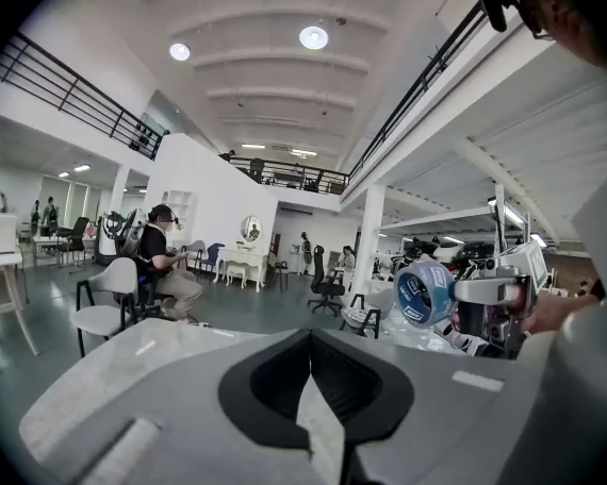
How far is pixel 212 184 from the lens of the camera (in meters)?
3.715

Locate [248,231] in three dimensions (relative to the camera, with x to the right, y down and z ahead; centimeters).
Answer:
(-130.2, -27.2, 373.5)

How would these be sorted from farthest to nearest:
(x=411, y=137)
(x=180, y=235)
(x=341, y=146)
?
1. (x=341, y=146)
2. (x=180, y=235)
3. (x=411, y=137)

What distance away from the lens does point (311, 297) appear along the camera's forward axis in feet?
11.796

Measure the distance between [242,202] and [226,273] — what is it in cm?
172.7

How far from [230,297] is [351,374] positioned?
312.3cm

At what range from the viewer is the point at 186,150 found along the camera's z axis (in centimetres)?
370.8

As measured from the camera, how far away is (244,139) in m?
7.999

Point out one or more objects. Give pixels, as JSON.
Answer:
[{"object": "tape", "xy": [424, 294]}]

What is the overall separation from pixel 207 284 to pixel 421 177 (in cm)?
471.8

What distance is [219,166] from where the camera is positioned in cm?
375.8

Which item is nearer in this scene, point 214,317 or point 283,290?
point 214,317

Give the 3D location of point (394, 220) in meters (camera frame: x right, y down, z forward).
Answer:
(3.413, -0.855, 5.534)

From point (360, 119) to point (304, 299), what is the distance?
582.2cm

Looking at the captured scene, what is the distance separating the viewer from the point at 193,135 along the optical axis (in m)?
5.996

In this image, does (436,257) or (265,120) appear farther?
(265,120)

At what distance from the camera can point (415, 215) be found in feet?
14.049

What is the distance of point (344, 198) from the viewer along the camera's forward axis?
4919 millimetres
